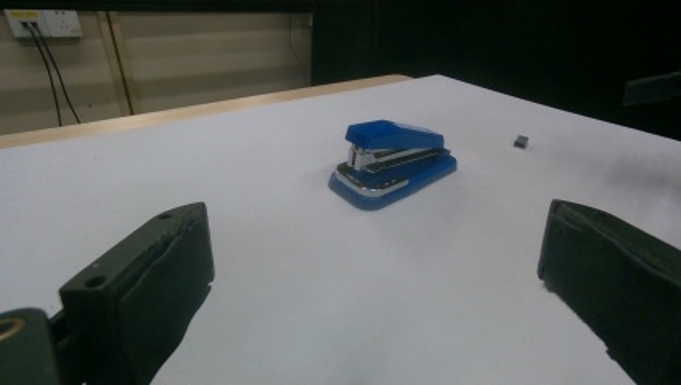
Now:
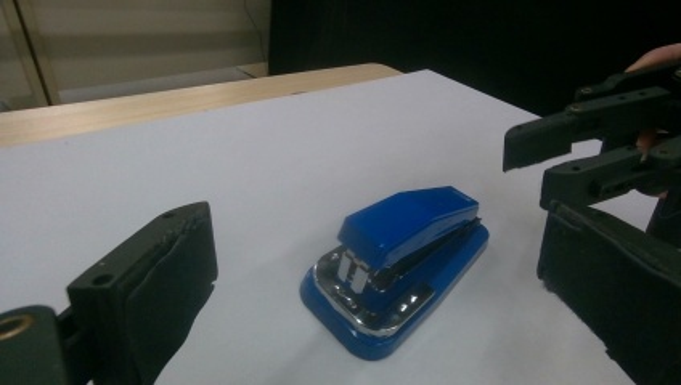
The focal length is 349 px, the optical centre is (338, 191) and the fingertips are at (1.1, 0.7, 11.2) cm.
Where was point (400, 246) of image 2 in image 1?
[379, 138]
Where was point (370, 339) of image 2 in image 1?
[364, 197]
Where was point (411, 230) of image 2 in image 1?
[385, 132]
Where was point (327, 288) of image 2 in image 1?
[342, 176]
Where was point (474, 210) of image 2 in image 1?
[440, 140]
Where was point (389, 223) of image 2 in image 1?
[372, 128]
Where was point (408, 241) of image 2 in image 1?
[384, 137]
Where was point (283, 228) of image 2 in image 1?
[318, 160]
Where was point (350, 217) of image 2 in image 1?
[351, 126]
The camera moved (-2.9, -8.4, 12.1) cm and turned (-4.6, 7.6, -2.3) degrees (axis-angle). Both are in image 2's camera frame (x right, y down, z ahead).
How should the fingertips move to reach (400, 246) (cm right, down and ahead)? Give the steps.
In image 1: (379, 138)
Lens distortion: small
Without the rotation = (379, 138) rotated by (4.6, -7.6, 2.3) degrees = (335, 110)
Shift in y = 110 − 246 = -136 px
Pixels from centre = 110 − 191 = -81 px
Depth = (focal length × move down − pixels from centre × move ahead) / shift = (349 × (-8.4) − (-81) × 12.1) / (-136) = (-2931.6 − (-980.1)) / (-136) = -1951.5 / (-136) = 14.3 cm
Right of the camera = (x − centre x) × depth / focal length = (400 − 338) × 14.3 / 349 = 2.5 cm
Down from the camera = (y − centre y) × depth / focal length = (246 − 191) × 14.3 / 349 = 2.3 cm
From the fingertips = (right, down, depth) − fingertips = (2.5, 2.3, 14.3) − (1.1, 0.7, 11.2) = (1.4, 1.6, 3.1) cm
Would the fingertips close on that exact spot? no
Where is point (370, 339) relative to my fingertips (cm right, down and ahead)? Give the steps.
In image 1: (364, 197)
Lens distortion: small
Without the rotation = (364, 197) rotated by (4.6, -7.6, 2.3) degrees = (318, 169)
Shift in y = 169 − 339 = -170 px
Pixels from centre = 169 − 191 = -22 px
Depth = (focal length × move down − pixels from centre × move ahead) / shift = (349 × (-8.4) − (-22) × 12.1) / (-170) = (-2931.6 − (-266.2)) / (-170) = -2665.4 / (-170) = 15.7 cm
Right of the camera = (x − centre x) × depth / focal length = (370 − 338) × 15.7 / 349 = 1.4 cm
Down from the camera = (y − centre y) × depth / focal length = (339 − 191) × 15.7 / 349 = 6.7 cm
From the fingertips = (right, down, depth) − fingertips = (1.4, 6.7, 15.7) − (1.1, 0.7, 11.2) = (0.3, 6.0, 4.5) cm
Would the fingertips close on that exact spot? no
